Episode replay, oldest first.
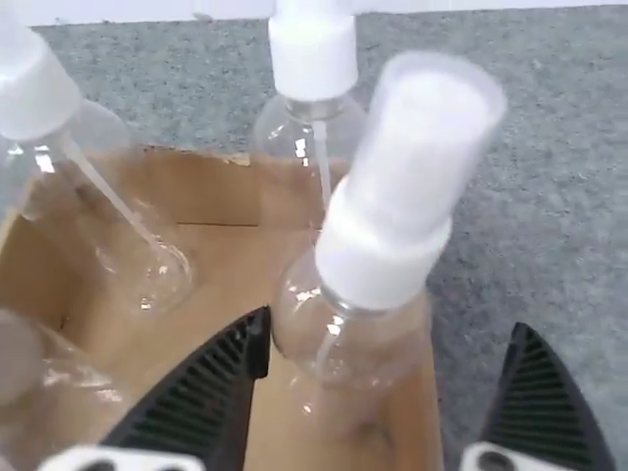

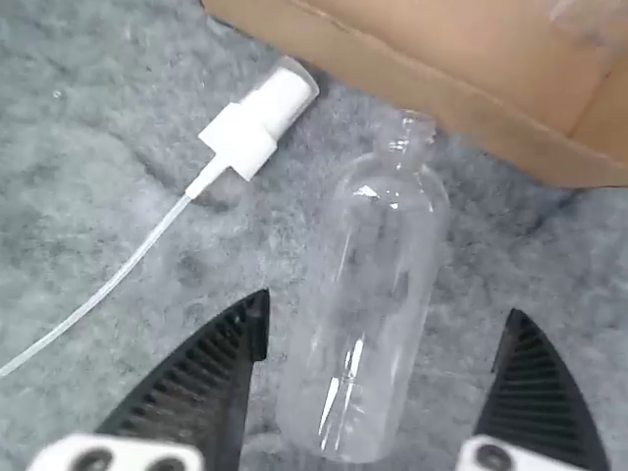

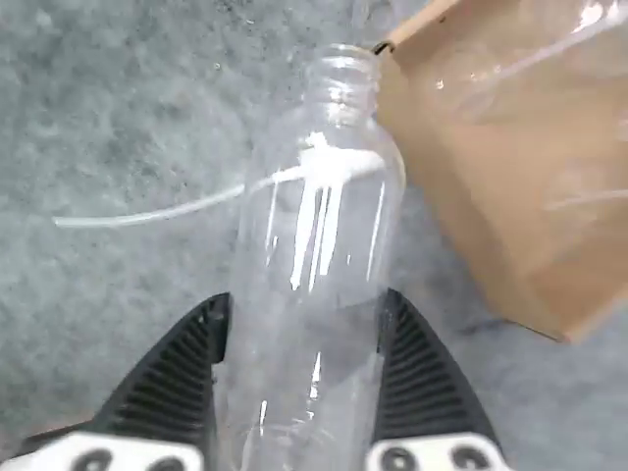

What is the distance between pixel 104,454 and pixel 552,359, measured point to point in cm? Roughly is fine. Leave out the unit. 24
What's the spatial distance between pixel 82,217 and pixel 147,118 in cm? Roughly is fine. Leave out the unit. 5
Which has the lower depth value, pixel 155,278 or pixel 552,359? pixel 155,278
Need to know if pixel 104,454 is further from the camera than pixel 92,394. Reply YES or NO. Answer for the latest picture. NO.
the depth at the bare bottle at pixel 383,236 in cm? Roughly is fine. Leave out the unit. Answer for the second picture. 17
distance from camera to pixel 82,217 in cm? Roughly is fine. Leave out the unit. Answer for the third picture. 19
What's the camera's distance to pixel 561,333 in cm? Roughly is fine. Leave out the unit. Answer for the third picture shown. 19
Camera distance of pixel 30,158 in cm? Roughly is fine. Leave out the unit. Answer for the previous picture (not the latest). 17
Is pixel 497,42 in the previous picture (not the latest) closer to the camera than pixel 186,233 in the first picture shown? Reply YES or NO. YES.
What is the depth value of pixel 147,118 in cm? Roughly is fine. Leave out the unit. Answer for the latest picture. 20
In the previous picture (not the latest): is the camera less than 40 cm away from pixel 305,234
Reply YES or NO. YES.
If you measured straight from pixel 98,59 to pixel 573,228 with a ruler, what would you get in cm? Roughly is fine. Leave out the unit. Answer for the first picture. 35
